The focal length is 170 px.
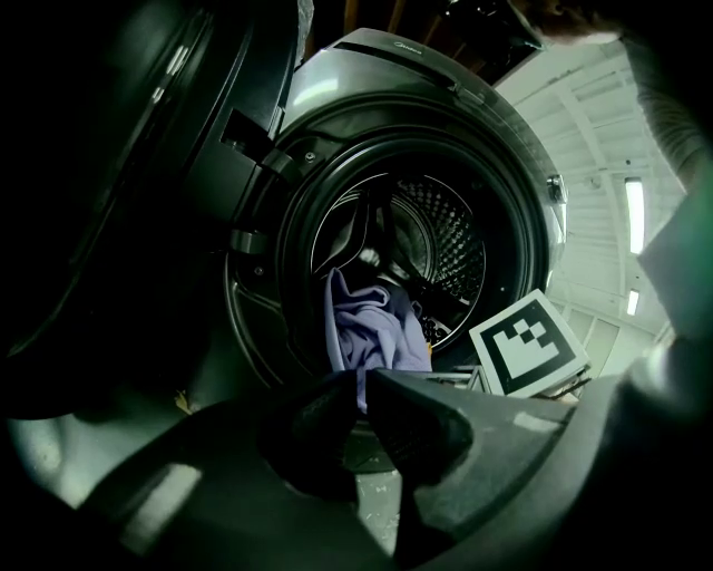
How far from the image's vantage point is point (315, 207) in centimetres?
16.3

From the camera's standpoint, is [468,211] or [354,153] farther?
[468,211]

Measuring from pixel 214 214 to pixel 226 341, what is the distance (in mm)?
147

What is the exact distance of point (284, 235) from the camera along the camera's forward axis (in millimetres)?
170

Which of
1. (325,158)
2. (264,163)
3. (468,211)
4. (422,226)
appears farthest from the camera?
(422,226)

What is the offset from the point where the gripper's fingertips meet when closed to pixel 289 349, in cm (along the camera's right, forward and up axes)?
(-9.4, 8.4, -2.4)

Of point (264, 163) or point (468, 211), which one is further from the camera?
point (468, 211)

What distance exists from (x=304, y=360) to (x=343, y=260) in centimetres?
43.7

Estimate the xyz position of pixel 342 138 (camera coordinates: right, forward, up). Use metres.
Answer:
(-0.017, 0.148, 0.163)

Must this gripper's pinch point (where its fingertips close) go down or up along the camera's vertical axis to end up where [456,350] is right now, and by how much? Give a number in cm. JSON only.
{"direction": "down", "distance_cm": 7.5}

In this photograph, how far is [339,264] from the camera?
1.965ft

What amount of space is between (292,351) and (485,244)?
14.89 inches

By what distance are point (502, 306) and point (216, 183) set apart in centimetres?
41.5

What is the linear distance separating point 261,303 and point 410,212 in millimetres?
616

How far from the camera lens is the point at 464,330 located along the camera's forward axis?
12.36 inches

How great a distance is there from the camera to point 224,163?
0.09 metres

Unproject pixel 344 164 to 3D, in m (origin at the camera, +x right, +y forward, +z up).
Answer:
(-0.014, 0.155, 0.131)

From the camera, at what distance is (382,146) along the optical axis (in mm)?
153

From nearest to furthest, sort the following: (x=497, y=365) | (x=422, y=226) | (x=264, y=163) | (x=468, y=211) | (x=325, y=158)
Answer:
(x=497, y=365)
(x=264, y=163)
(x=325, y=158)
(x=468, y=211)
(x=422, y=226)

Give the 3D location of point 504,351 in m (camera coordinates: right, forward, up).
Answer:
(0.105, 0.093, -0.046)

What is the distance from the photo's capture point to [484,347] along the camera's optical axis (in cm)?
10.7

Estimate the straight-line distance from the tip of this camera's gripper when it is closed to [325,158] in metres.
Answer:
0.20

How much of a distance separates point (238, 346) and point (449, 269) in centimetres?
61.3

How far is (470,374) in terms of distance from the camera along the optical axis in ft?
0.35

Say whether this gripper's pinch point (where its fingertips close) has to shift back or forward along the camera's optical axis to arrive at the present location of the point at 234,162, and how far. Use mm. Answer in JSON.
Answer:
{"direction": "back", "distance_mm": 21}

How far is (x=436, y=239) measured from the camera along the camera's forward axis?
0.61m

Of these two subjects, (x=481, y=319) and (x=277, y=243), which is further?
(x=481, y=319)
